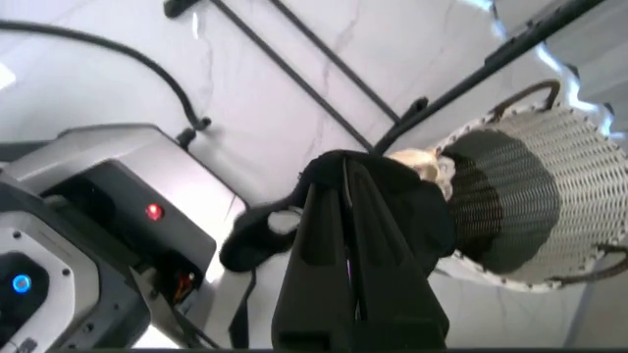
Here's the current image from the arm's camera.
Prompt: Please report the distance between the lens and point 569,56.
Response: That's 1.159m.

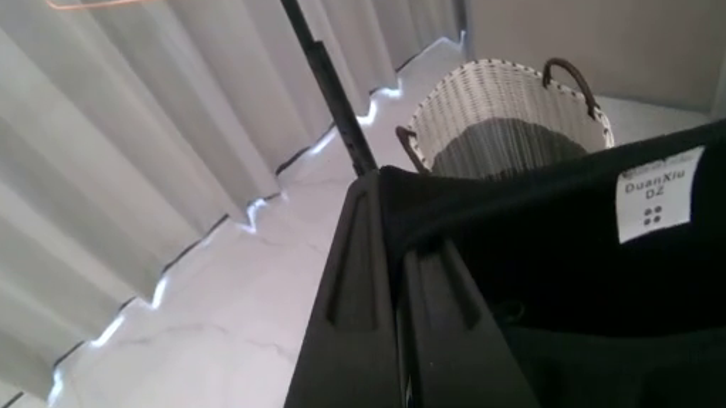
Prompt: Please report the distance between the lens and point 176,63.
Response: That's 1.154m.

